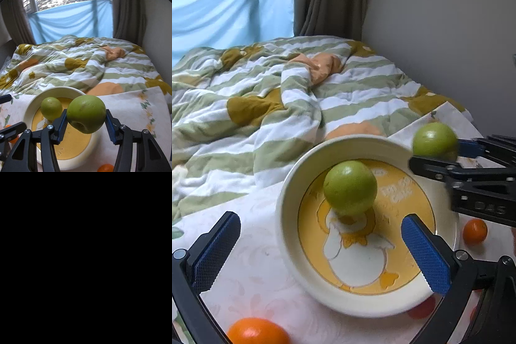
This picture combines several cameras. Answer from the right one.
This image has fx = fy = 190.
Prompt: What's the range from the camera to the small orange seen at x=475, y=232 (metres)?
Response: 0.195 metres

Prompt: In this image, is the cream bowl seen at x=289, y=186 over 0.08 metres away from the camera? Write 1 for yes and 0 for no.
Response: 1

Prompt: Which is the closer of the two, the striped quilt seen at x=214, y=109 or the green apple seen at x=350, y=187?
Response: the green apple

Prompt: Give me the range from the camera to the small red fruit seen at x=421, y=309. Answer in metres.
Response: 0.142 metres

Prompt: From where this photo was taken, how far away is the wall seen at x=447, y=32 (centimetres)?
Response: 60.2 centimetres

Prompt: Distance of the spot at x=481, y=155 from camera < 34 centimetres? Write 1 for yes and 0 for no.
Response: 1

